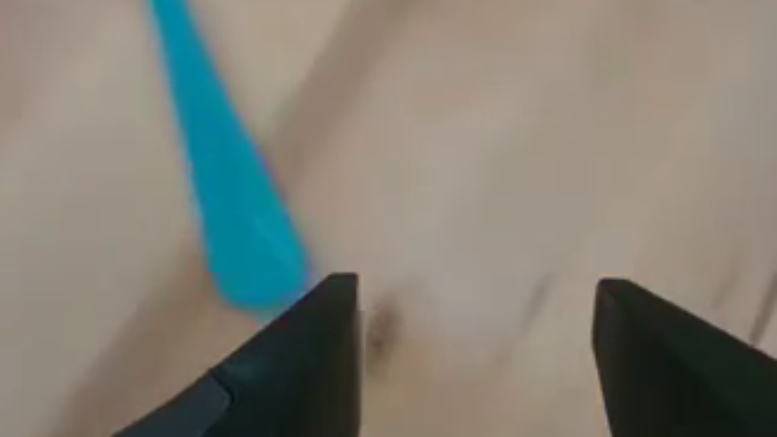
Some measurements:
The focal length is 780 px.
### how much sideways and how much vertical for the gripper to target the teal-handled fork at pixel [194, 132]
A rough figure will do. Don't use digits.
left by six centimetres; up by zero centimetres

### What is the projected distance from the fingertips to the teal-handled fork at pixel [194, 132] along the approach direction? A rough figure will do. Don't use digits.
seven centimetres

